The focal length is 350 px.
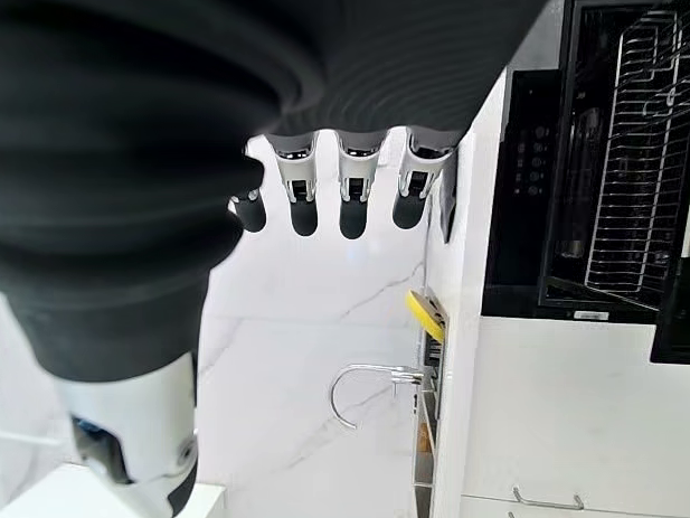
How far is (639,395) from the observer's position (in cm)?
68.1

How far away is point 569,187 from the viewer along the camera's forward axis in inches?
25.54

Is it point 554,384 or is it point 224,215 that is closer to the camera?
point 224,215

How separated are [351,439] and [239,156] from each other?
4.725ft

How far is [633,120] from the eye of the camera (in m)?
0.626

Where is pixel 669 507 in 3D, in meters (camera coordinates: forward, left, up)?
(0.704, -0.653, -0.500)

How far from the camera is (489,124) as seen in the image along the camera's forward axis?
608 millimetres

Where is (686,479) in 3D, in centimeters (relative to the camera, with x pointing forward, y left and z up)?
(69.3, -67.1, -43.4)

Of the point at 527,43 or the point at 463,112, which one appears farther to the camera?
the point at 527,43

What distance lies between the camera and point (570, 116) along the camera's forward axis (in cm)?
63.2

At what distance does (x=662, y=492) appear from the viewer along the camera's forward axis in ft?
2.300

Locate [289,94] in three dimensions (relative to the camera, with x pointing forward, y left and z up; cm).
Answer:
(6.5, 1.0, 3.0)

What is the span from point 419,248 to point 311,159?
1075 mm

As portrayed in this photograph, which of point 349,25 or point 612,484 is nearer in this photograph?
point 349,25

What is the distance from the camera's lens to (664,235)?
0.641 metres

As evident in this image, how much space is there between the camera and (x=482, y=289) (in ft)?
2.117

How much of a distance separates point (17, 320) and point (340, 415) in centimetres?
138.1

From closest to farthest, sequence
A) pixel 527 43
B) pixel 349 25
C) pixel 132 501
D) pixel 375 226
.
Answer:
pixel 349 25 → pixel 132 501 → pixel 527 43 → pixel 375 226

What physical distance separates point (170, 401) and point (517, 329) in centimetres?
73.0

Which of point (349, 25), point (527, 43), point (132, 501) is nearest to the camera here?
point (349, 25)

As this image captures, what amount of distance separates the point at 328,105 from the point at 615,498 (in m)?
0.985

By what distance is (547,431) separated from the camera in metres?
0.707

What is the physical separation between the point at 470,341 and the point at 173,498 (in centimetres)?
64.7
